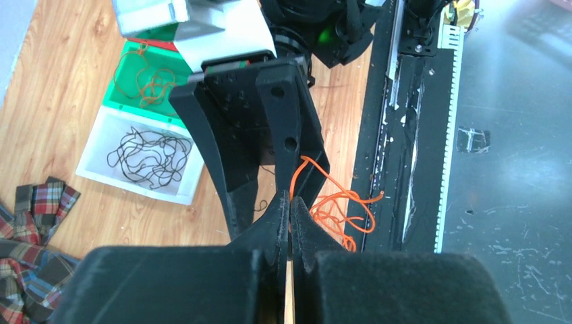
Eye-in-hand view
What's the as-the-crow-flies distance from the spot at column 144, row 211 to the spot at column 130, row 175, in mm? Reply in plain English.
The Euclidean distance from the spot at column 144, row 211 to the spot at column 130, row 175 measures 70 millimeters.
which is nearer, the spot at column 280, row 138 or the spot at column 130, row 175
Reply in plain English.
The nearer to the camera, of the spot at column 280, row 138 and the spot at column 130, row 175, is the spot at column 280, row 138.
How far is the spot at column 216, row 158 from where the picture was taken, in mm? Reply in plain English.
The range from the camera to the spot at column 216, row 158 is 192 millimeters.
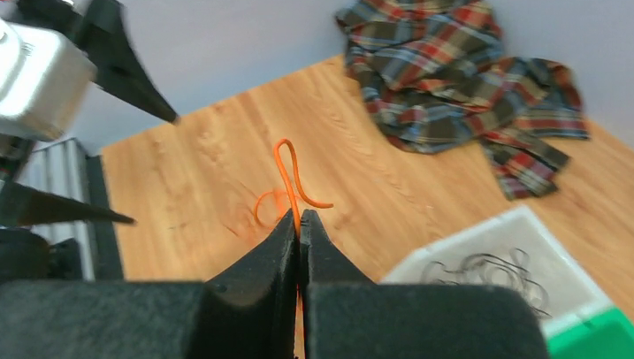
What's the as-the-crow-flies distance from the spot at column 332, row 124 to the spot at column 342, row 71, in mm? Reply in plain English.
The Euclidean distance from the spot at column 332, row 124 to the spot at column 342, row 71 measures 135 millimeters.
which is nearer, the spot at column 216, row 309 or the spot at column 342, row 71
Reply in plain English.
The nearer to the camera, of the spot at column 216, row 309 and the spot at column 342, row 71, is the spot at column 216, row 309.
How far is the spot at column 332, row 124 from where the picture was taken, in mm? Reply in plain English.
The range from the camera to the spot at column 332, row 124 is 618 millimeters.
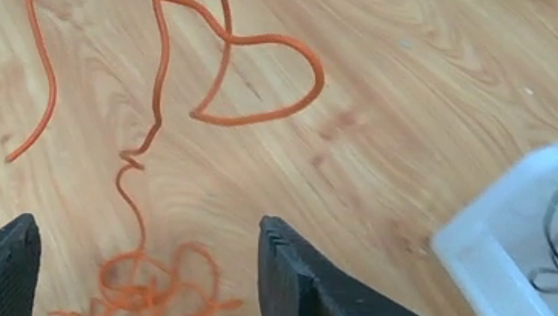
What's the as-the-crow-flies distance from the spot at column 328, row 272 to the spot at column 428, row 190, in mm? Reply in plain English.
The Euclidean distance from the spot at column 328, row 272 to the spot at column 428, row 190 measures 296 millimeters.
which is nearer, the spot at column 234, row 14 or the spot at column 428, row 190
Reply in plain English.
The nearer to the camera, of the spot at column 234, row 14 and the spot at column 428, row 190, is the spot at column 428, row 190.
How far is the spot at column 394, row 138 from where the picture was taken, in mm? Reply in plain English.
The range from the camera to the spot at column 394, row 138 is 418 millimeters.
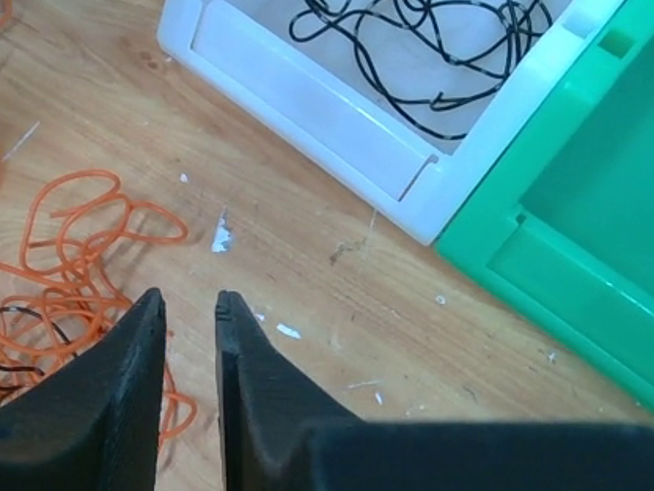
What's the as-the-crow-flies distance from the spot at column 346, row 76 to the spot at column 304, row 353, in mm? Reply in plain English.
The Euclidean distance from the spot at column 346, row 76 to the spot at column 304, row 353 measures 105 millimeters.
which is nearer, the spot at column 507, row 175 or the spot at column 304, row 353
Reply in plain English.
The nearer to the camera, of the spot at column 507, row 175 and the spot at column 304, row 353, is the spot at column 507, row 175.
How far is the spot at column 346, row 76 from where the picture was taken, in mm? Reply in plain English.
The range from the camera to the spot at column 346, row 76 is 259 millimeters.
